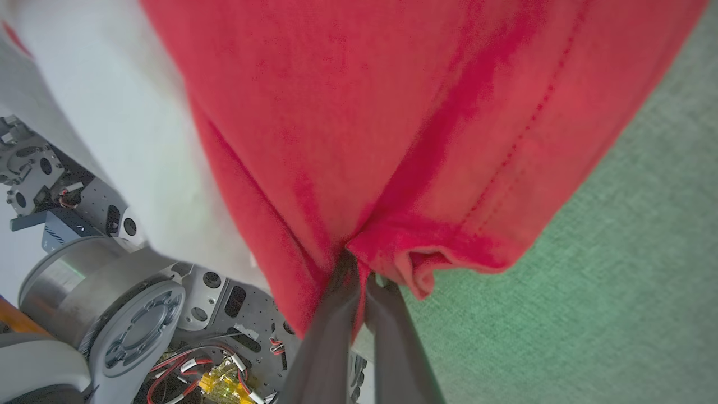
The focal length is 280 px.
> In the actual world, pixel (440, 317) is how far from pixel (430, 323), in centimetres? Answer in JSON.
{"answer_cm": 0.6}
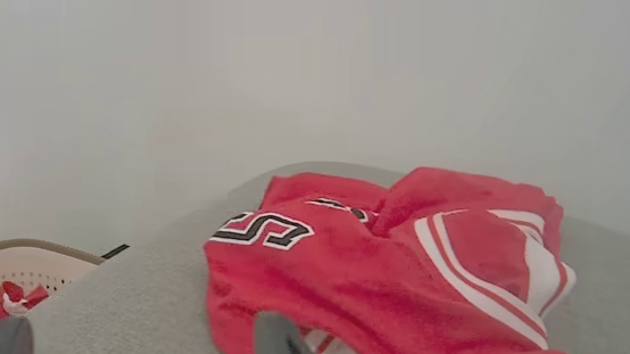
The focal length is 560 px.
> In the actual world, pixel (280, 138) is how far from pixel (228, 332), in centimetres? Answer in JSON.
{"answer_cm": 53.5}
